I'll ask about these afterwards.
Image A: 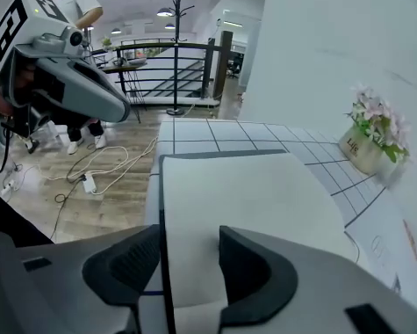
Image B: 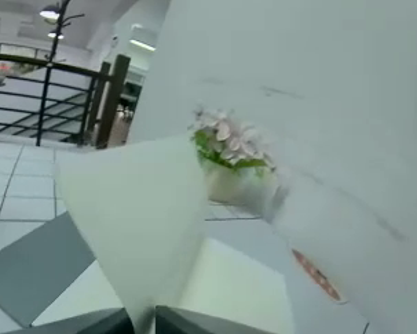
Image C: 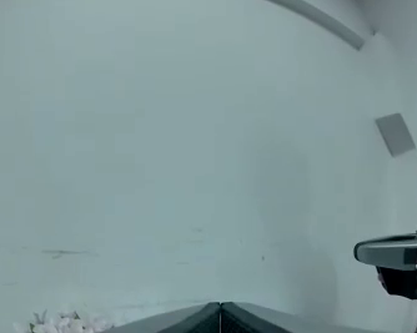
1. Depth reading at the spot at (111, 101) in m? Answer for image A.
0.09m.
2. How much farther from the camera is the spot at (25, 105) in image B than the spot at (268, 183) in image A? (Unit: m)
1.53m.
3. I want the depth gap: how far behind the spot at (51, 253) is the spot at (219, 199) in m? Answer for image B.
0.32m.
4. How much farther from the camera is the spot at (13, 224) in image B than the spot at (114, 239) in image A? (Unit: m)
0.09m.
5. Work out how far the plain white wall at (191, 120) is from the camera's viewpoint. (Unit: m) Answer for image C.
0.55m.
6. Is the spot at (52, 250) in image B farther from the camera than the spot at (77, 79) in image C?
No.
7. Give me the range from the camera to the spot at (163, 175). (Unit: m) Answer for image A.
0.15m.
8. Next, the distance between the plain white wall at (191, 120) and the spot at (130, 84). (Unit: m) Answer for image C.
0.21m.
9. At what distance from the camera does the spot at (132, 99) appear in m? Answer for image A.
1.90m.
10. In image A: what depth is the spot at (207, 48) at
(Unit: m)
1.63m.
